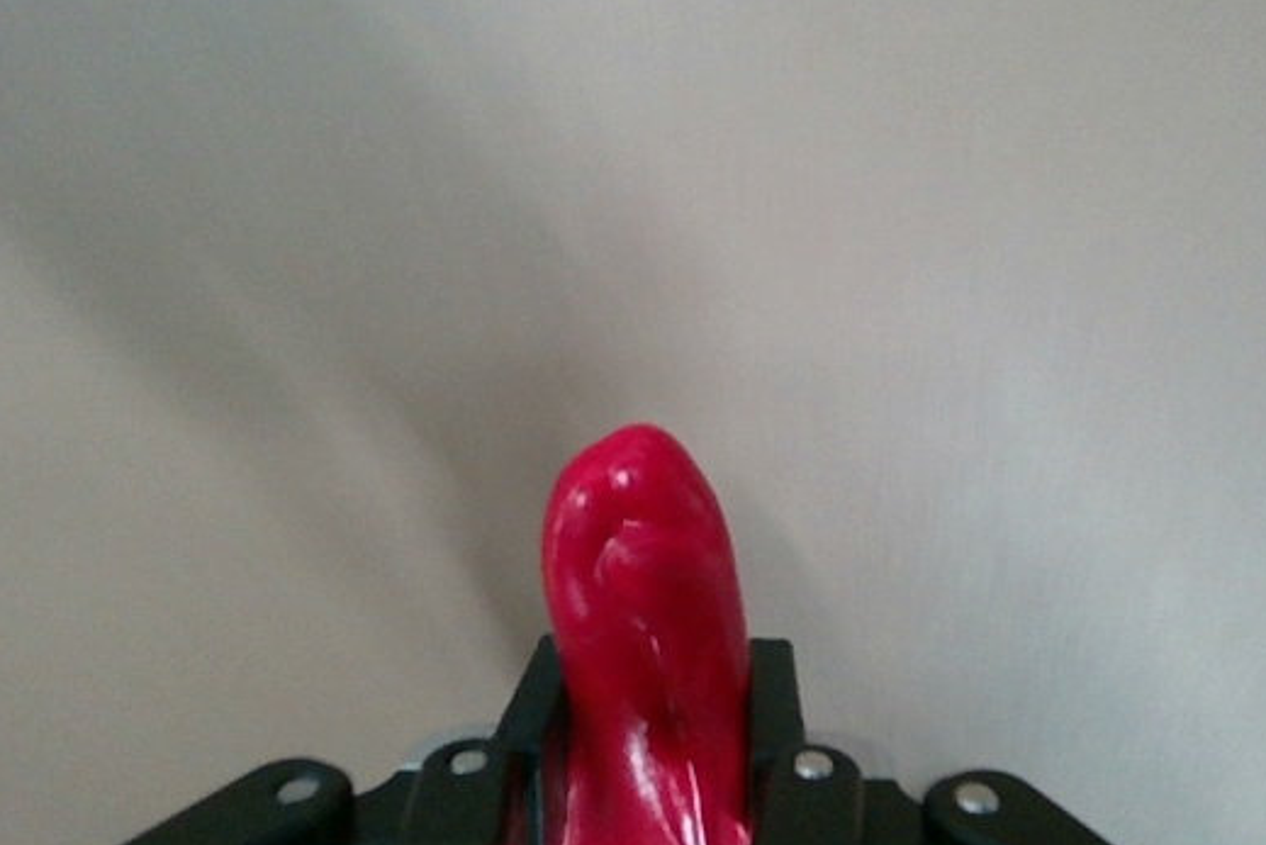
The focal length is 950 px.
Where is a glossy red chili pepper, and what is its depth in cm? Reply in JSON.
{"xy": [643, 683], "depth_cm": 13.3}
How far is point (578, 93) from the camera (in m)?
0.200
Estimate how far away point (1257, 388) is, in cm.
21.8
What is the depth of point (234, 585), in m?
0.220
